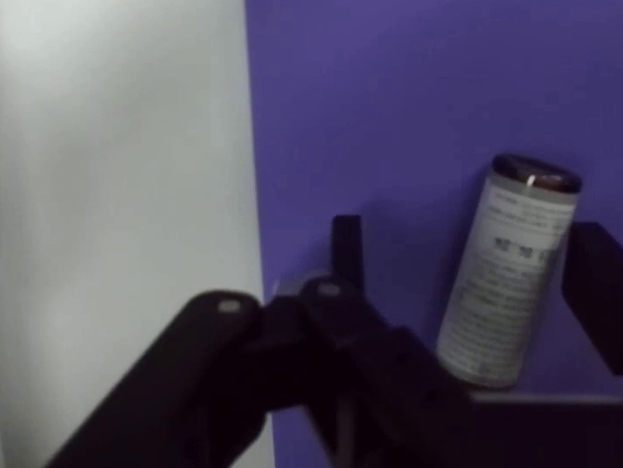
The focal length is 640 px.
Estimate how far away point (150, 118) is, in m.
0.18
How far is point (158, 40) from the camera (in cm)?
17.3
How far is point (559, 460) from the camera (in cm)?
8.3
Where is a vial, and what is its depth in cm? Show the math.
Pixel: (506, 285)
Endpoints: (460, 260), (550, 287)
Size in pixels = √((550 - 460)² + (287 - 260)²) = 94 px
Real size ≈ 2.6 cm
Distance from the camera = focal length × real size / size in pixels = 640 × 2.6 / 94 = 17.7 cm
